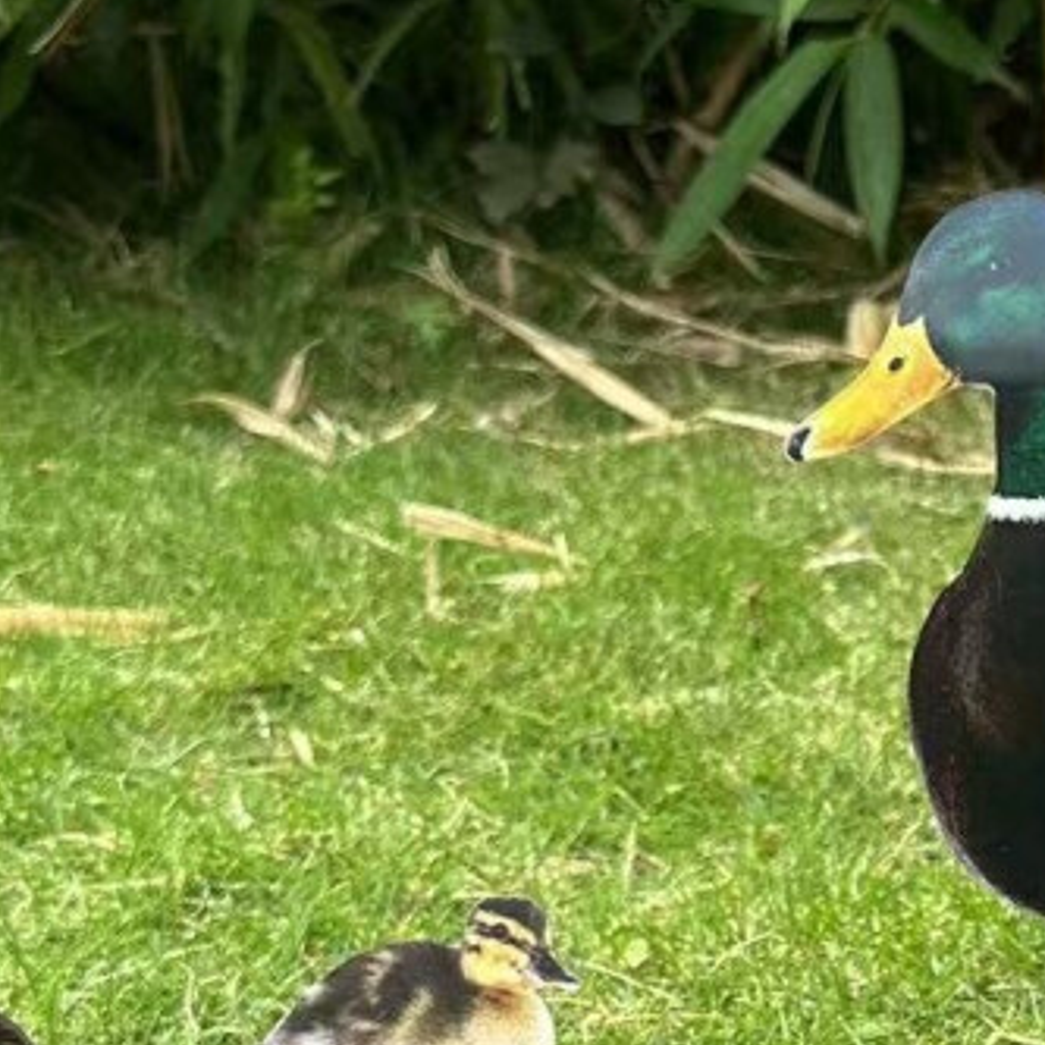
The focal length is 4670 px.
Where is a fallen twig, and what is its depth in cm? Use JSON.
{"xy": [550, 349], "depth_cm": 218.9}
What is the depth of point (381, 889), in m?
1.513
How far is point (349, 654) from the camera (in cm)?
173.7
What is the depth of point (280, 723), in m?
1.682
